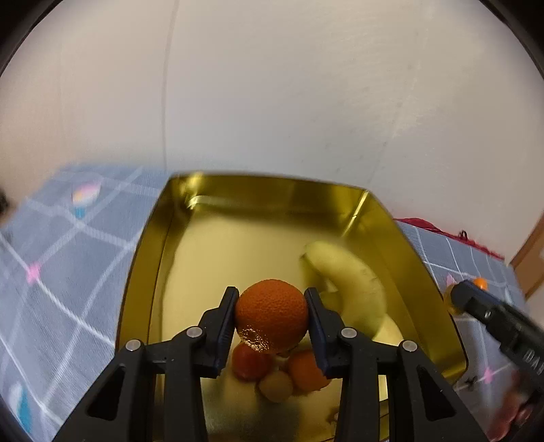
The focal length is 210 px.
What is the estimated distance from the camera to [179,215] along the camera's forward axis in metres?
0.237

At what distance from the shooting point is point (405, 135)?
26.6 cm

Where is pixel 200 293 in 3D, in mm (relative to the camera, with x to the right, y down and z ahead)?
(-61, 49, 173)

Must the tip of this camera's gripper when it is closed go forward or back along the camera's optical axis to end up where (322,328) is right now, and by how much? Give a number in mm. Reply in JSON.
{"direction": "back", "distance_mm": 54}

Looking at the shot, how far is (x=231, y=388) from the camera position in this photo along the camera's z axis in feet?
0.394

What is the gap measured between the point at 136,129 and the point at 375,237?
459 mm

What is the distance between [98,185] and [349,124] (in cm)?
42.2

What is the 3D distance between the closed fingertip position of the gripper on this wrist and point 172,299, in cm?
9.2

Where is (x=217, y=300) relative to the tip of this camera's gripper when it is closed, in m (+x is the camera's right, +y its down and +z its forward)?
(-0.045, 0.020, 0.041)

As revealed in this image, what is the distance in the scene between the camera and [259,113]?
28.5 centimetres

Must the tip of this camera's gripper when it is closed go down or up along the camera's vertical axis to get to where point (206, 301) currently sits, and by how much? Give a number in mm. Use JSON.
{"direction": "down", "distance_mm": 20}

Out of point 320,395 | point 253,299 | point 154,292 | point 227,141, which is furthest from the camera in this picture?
point 227,141

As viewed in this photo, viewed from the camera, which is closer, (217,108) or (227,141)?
(217,108)

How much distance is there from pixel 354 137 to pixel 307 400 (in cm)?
34.7

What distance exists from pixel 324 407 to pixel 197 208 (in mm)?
252

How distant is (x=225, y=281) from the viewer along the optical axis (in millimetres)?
188

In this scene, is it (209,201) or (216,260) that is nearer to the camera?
(216,260)

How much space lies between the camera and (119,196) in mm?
247

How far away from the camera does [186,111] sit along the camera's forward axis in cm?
28.7

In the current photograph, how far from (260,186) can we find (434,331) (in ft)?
0.884

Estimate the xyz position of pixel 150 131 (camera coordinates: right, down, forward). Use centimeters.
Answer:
(-22.4, -20.0, 31.1)

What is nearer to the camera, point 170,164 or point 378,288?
point 378,288

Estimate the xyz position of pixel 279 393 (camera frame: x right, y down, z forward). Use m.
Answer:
(0.007, 0.103, 0.110)

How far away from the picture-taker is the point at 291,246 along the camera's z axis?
0.776ft

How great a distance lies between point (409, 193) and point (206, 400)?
0.435 metres

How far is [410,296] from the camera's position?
7.82 inches

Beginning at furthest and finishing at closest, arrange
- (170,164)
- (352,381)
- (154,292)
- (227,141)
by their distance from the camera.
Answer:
(170,164)
(227,141)
(154,292)
(352,381)
